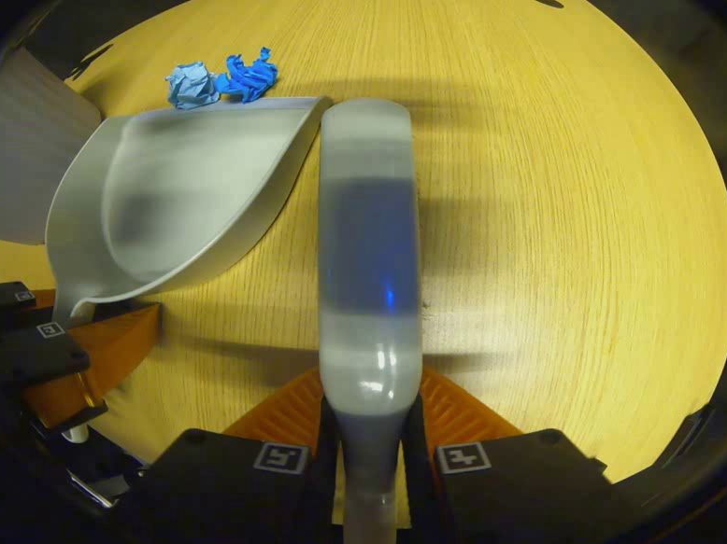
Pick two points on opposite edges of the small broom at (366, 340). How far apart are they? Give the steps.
Real size ≈ 3.3 cm
Endpoints: (320, 341), (421, 339)
Apparent size = √((421 − 320)² + (341 − 339)²) = 101 px
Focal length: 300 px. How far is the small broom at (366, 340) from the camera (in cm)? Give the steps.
Depth = focal length × real size / apparent size = 300 × 3.3 / 101 = 9.8 cm
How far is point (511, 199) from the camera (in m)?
0.154
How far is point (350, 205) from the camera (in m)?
0.096
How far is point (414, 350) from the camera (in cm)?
9.4
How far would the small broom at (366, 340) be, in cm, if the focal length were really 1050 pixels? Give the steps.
Depth = focal length × real size / apparent size = 1050 × 3.3 / 101 = 34.3 cm
